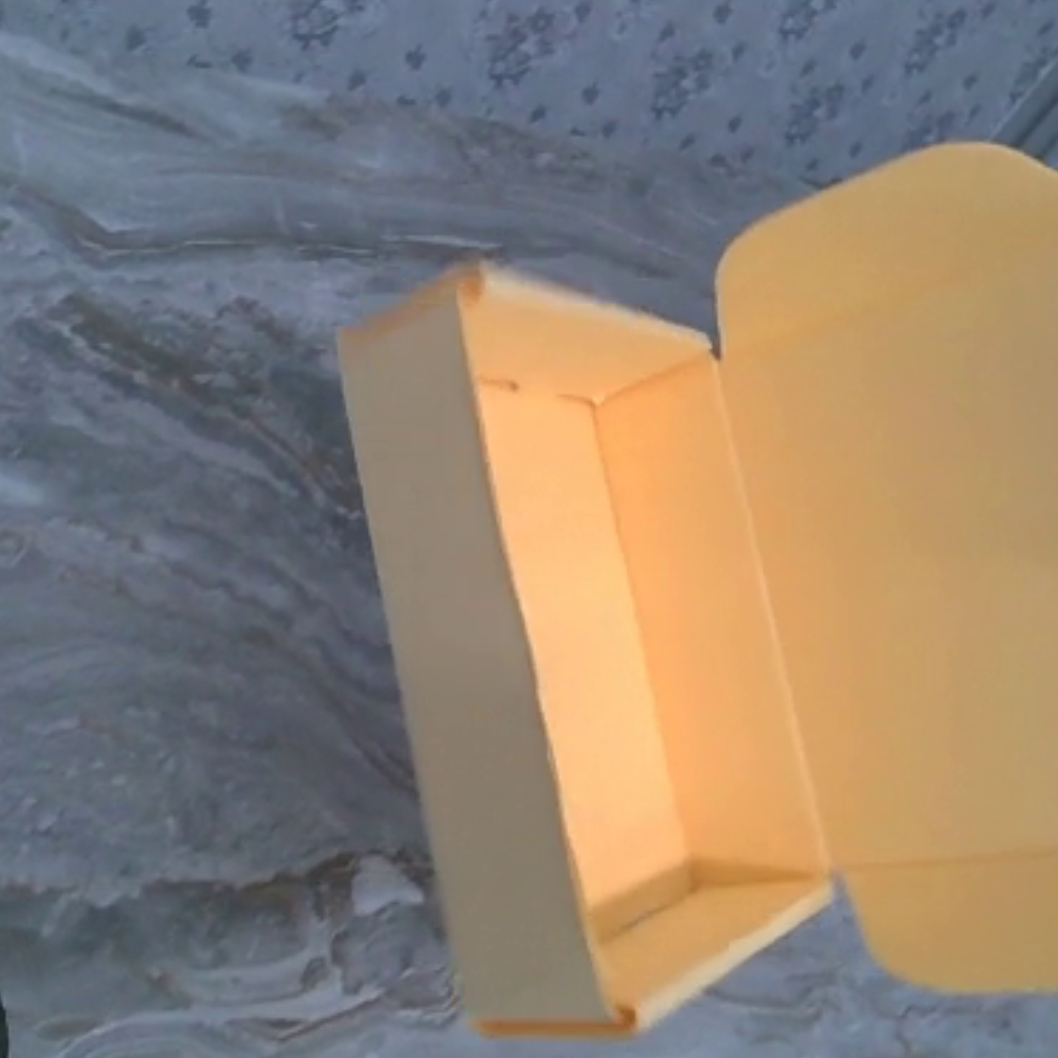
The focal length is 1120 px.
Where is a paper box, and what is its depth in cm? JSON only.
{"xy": [858, 597], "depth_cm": 27.0}
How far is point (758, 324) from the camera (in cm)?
27.7
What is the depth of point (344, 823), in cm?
34.1
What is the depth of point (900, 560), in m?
0.264
